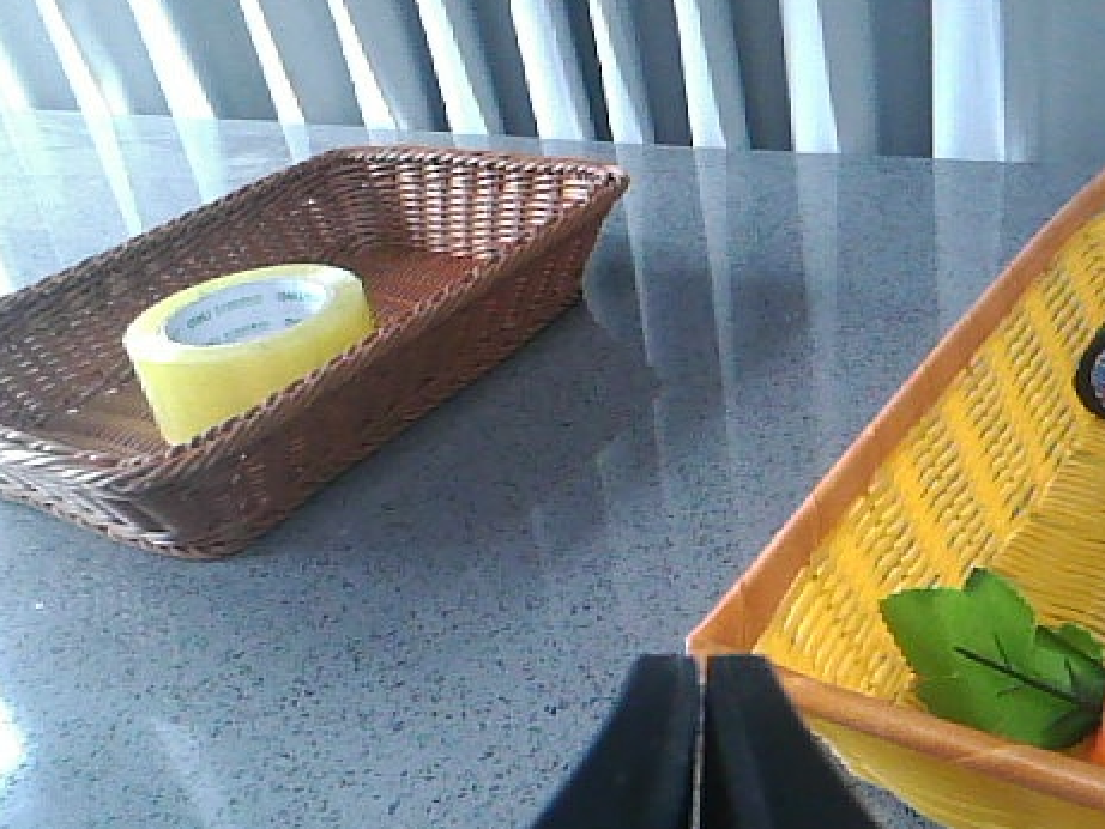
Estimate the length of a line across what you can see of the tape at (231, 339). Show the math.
Real size ≈ 11.4 cm
Edge pixels: (142, 386), (359, 278)
Size in the image = √((359 − 142)² + (386 − 278)²) = 242 px
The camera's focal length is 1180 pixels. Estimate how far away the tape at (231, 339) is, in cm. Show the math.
Depth = focal length × real size / size in the image = 1180 × 11.4 / 242 = 55.6 cm
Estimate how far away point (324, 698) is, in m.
0.43
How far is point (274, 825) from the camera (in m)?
0.38
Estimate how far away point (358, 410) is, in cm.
53.9
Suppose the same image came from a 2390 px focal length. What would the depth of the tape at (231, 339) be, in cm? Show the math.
Depth = focal length × real size / size in the image = 2390 × 11.4 / 242 = 112.6 cm
